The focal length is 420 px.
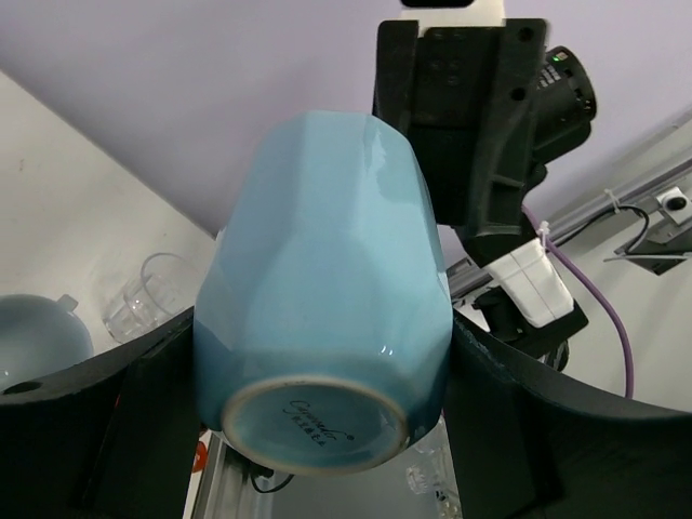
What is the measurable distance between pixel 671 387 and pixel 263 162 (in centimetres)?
133.2

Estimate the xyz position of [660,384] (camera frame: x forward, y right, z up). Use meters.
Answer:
(1.071, 0.808, -0.313)

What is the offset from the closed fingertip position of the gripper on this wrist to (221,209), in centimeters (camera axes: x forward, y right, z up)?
(57.1, -20.4, 10.8)

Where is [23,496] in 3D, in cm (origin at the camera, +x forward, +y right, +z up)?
(6.1, -4.7, -3.4)

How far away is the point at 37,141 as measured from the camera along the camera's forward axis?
523 mm

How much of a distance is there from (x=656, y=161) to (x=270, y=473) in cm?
76.1

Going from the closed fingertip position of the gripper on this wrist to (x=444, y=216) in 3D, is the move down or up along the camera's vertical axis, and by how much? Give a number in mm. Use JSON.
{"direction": "up", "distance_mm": 42}

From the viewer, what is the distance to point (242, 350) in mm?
95

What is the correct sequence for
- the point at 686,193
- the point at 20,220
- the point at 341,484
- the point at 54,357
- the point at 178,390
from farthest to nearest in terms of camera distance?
1. the point at 686,193
2. the point at 341,484
3. the point at 20,220
4. the point at 54,357
5. the point at 178,390

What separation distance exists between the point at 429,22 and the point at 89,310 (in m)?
0.436

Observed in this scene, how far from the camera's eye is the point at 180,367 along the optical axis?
0.362 feet

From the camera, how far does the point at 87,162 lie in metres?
0.569

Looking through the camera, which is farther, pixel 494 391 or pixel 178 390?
pixel 178 390

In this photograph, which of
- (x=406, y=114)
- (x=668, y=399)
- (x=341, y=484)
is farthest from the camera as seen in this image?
(x=668, y=399)

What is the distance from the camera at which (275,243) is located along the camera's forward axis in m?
0.107

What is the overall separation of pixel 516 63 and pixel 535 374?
0.160m

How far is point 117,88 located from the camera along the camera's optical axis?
23.42 inches

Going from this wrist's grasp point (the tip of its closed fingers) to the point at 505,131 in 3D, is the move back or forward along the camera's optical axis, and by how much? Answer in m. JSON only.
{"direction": "forward", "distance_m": 0.031}

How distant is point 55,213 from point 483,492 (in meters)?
0.550

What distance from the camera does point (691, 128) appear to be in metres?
0.661

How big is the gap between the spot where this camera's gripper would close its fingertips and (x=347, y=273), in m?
0.049

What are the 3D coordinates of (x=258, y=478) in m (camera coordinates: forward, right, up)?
(0.511, -0.104, -0.263)

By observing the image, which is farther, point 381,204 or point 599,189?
point 599,189

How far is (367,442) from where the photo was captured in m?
0.111

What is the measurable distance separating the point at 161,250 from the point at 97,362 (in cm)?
54.0

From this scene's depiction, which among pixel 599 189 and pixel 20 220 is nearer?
pixel 20 220

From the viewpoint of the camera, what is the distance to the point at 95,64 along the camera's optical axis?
1.889 ft
